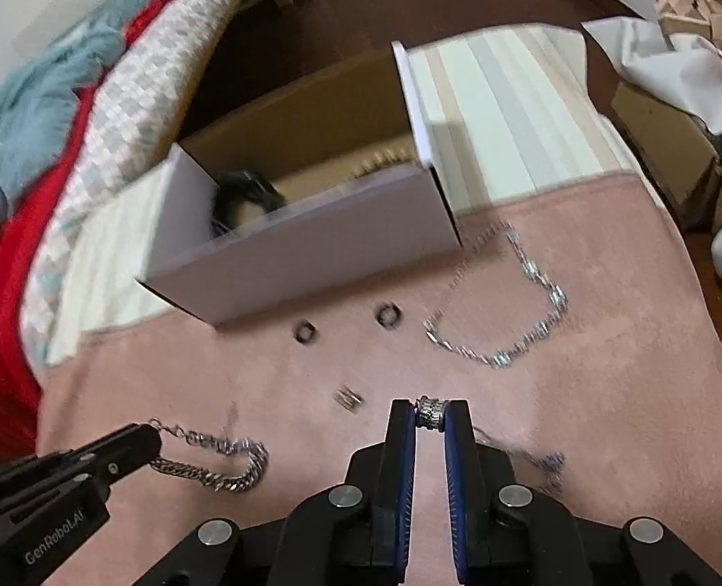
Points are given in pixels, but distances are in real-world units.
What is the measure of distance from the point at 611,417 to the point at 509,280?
0.289 ft

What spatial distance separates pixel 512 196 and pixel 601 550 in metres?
0.213

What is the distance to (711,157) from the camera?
0.425 m

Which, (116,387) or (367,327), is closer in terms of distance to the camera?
(367,327)

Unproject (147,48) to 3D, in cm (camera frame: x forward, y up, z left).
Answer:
(74.4, 53.5, 49.7)

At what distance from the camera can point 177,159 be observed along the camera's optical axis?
0.284 meters

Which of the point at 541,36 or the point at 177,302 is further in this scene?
the point at 541,36

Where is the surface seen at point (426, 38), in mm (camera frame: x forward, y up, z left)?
(1157, 804, -176)

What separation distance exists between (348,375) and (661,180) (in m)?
0.642

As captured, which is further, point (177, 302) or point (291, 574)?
point (177, 302)

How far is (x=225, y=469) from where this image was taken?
0.762 ft

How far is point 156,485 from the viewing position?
0.814ft

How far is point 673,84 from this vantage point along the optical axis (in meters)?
0.468

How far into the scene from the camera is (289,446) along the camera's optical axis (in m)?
0.222

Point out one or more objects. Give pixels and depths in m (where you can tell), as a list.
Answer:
- small earring (349, 398): 0.219 m
- heavy curb-chain bracelet (212, 460)
- long silver necklace (503, 359)
- white cardboard box (308, 264): 0.234 m
- pink blanket (604, 333): 0.179 m
- thin silver bracelet (552, 462)

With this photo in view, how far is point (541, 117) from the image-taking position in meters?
0.255

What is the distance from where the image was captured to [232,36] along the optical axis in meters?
1.889

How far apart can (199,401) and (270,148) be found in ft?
0.608
